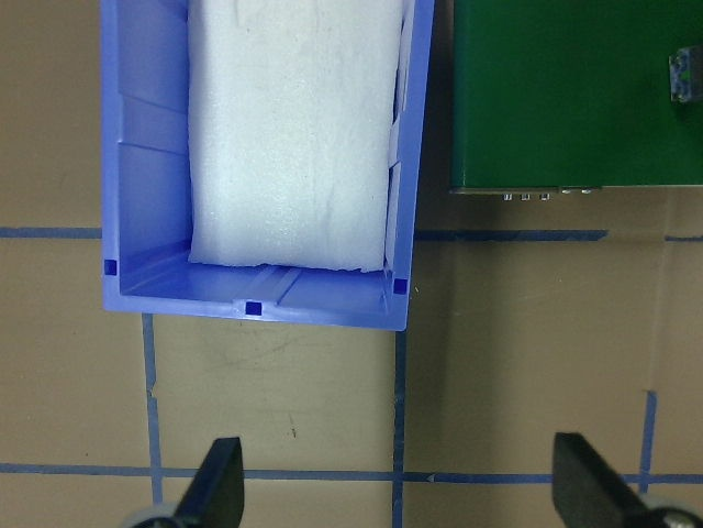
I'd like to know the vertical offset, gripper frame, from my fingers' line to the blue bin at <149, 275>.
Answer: Just 0.026 meters up.
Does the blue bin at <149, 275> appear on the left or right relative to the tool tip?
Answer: Easy: left.
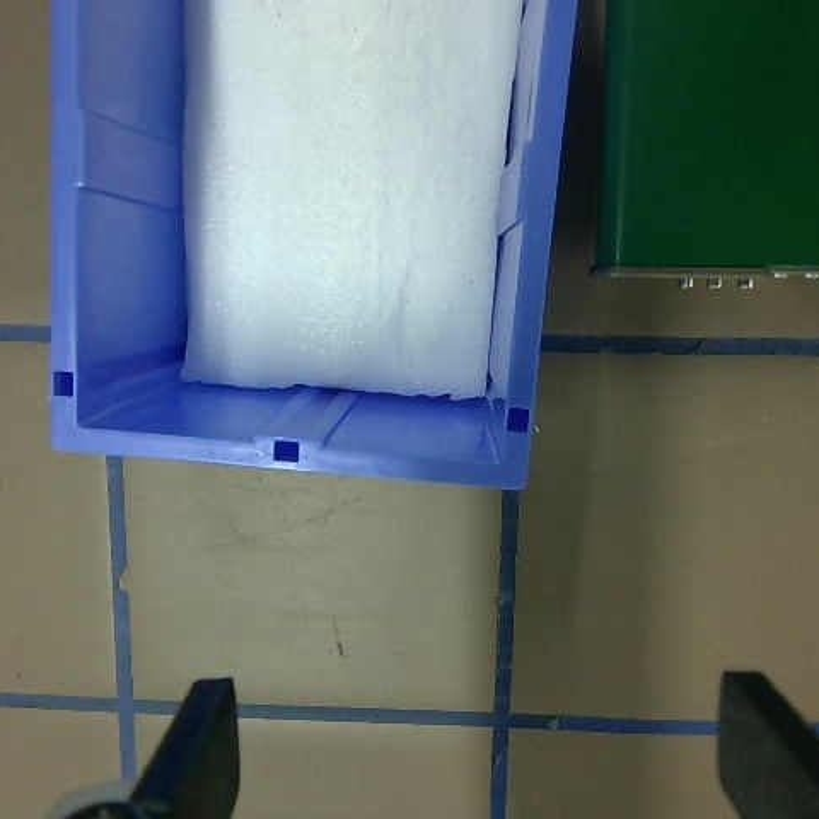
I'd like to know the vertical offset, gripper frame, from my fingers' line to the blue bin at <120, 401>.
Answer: Just 0.039 meters up.
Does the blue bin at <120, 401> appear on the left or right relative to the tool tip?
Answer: Easy: left.
